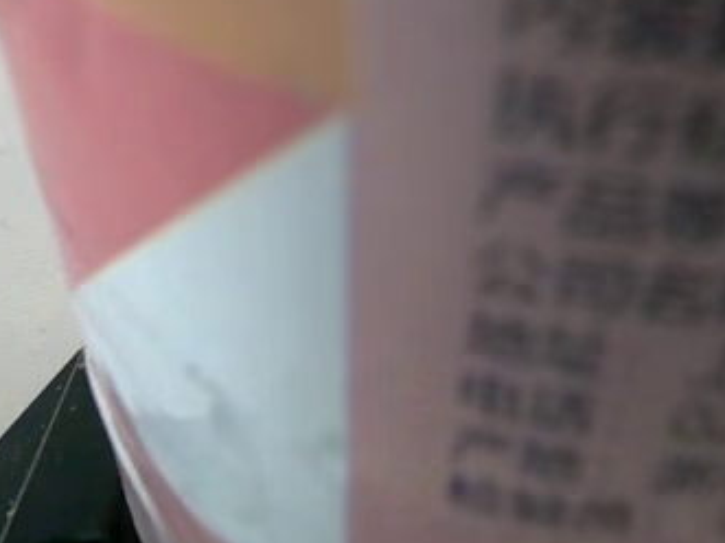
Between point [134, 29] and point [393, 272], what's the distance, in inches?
1.1 in
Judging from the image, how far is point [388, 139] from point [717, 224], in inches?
0.8 in
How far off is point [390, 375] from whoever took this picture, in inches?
2.2 in
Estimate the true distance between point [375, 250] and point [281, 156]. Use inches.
0.4 in
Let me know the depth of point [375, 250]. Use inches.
2.1 in
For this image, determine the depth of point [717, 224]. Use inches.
2.0 in
